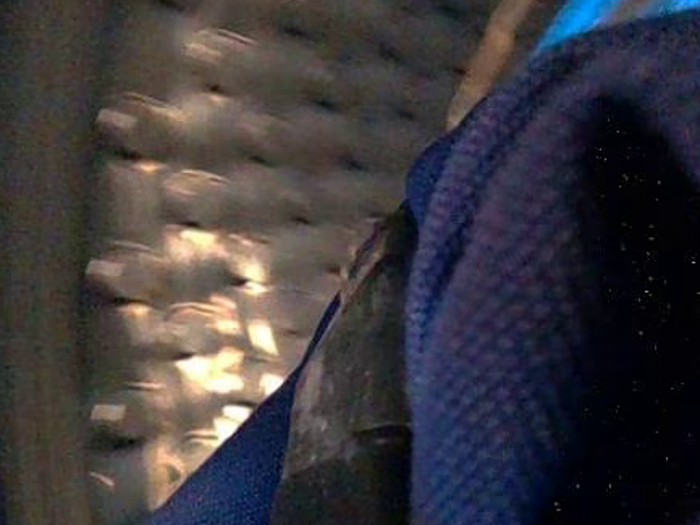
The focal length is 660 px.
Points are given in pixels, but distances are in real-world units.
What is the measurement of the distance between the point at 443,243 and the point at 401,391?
0.014 m

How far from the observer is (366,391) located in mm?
61

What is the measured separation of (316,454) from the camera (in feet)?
0.208

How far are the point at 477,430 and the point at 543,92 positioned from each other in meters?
0.029

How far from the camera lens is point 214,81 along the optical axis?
0.814 feet

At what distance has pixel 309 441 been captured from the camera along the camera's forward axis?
0.064 m

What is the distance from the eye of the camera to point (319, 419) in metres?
0.063

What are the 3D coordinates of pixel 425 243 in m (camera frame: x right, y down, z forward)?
(0.007, -0.002, 0.058)

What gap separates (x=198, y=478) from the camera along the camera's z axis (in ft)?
0.294

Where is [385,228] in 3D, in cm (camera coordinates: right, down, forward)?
(0.4, -0.4, 7.1)

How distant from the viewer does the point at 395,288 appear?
0.065 meters

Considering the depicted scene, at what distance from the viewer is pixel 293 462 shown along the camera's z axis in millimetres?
65

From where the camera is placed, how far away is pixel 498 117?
5.6cm

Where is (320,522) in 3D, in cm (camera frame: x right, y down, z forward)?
(-0.3, 2.5, 6.4)
